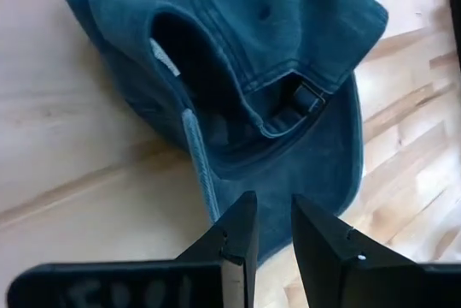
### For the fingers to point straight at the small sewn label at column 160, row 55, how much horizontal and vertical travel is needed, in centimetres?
left by 4.5 / up by 5.6

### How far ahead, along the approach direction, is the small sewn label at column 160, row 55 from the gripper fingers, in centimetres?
1.4

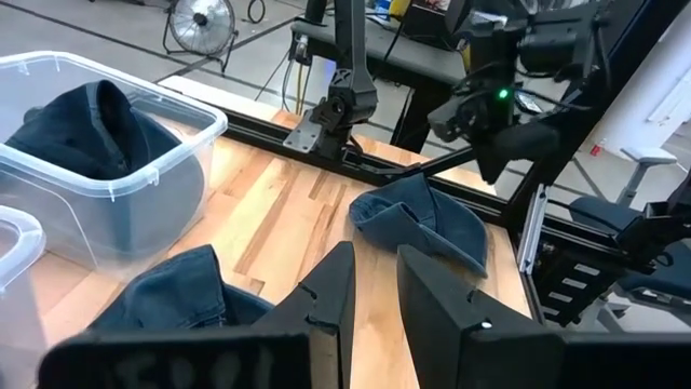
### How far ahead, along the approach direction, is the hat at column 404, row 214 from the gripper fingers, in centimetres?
32.9

